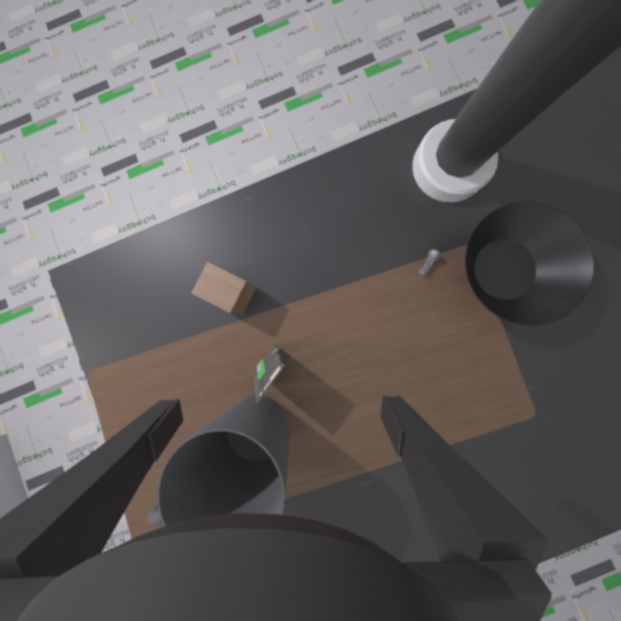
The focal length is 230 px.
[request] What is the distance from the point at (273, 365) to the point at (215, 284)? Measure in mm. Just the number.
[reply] 103
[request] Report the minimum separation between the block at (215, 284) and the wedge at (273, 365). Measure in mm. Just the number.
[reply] 52
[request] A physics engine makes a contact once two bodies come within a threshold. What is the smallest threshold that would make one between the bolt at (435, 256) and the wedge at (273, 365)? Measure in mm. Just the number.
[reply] 180
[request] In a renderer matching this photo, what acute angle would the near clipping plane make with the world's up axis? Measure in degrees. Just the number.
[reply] 87
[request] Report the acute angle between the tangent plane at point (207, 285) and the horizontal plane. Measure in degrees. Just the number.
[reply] 0
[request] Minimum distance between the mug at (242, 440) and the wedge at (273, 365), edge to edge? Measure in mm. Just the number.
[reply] 9
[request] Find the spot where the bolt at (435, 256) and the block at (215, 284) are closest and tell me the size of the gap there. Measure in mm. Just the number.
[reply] 194
